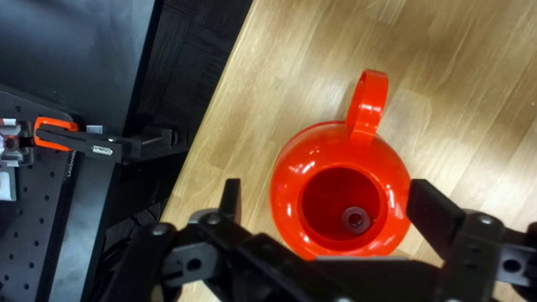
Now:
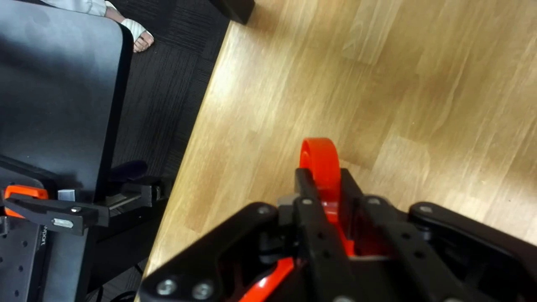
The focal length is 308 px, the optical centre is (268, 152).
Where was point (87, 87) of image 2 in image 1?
[119, 27]
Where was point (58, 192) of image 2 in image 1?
[87, 127]
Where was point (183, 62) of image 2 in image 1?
[174, 24]
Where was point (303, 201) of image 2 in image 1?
on the gripper
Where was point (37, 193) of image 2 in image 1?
[69, 125]
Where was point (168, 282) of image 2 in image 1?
on the gripper
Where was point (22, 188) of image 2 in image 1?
[52, 120]
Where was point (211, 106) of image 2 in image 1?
[242, 53]
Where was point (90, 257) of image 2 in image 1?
[113, 190]
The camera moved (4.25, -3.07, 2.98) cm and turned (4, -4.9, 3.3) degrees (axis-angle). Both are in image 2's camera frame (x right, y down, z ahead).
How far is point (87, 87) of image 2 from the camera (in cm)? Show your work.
Same point in image 1: (119, 27)
Lens distortion: small
With the camera's turn undone = (119, 27) rotated by (-4, 4.9, -3.3) degrees = (148, 63)
Shift in x = 148 - 87 = 61 px
Pixels from centre = 148 - 268 = -120 px
Depth = (focal length * move right - pixels from centre * move ahead) / shift = (308 * 4.25 - (-120) * 2.98) / 61 = (1309 - (-357.6)) / 61 = 1666.6 / 61 = 27.3 cm
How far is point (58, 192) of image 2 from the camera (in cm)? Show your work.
Same point in image 1: (87, 127)
Lens distortion: small
With the camera's turn undone = (87, 127) rotated by (-4, 4.9, -3.3) degrees = (121, 158)
Shift in x = 121 - 58 = 63 px
Pixels from centre = 121 - 268 = -147 px
Depth = (focal length * move right - pixels from centre * move ahead) / shift = (308 * 4.25 - (-147) * 2.98) / 63 = (1309 - (-438.06)) / 63 = 1747.06 / 63 = 27.7 cm
